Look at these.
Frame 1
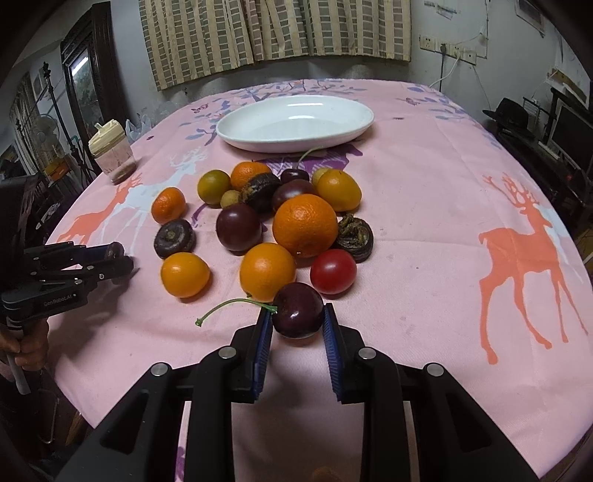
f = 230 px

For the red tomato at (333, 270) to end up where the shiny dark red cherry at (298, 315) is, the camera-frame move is 2.1 cm to the left, 2.0 cm down and 2.7 cm back.
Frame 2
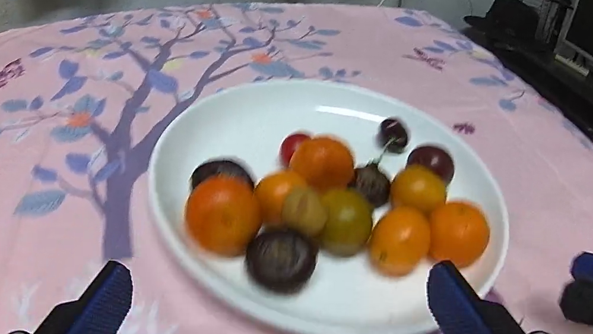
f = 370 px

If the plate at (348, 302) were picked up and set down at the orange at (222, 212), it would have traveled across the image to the left.
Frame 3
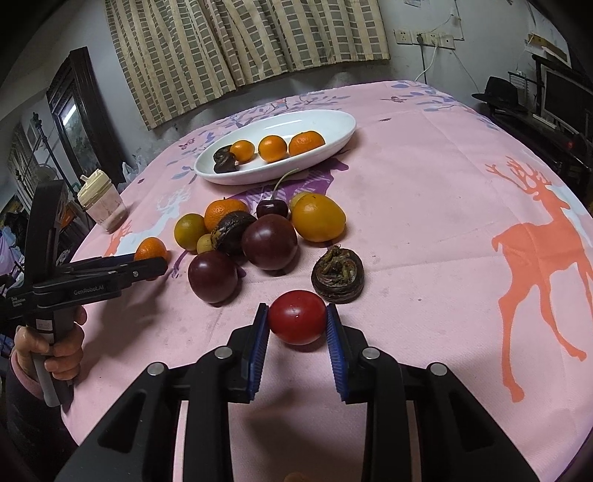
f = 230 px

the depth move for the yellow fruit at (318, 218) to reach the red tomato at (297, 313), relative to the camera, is closer
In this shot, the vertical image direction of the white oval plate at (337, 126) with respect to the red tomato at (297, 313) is up.
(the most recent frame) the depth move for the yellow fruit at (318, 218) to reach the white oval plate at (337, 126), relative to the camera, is farther
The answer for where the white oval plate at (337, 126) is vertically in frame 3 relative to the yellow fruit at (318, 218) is up.
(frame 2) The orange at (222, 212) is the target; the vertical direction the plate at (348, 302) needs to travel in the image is up.
